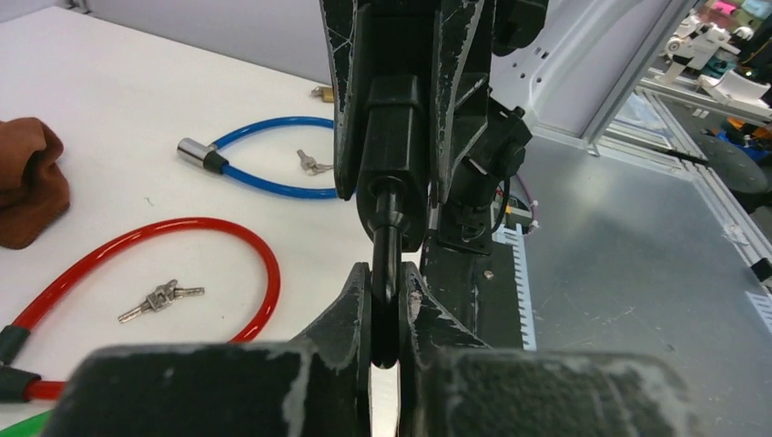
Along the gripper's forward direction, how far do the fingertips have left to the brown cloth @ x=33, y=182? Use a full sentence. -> Looking down the gripper's axis, the fingertips are behind the brown cloth by 20 centimeters.
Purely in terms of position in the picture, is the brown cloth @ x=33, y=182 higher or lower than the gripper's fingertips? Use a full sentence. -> In the picture, the brown cloth @ x=33, y=182 appears higher than the gripper's fingertips.
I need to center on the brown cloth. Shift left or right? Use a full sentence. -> In this image, the brown cloth sits on the gripper's left.
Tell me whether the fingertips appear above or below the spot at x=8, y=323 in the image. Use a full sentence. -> The fingertips appear above the spot at x=8, y=323 in the image.
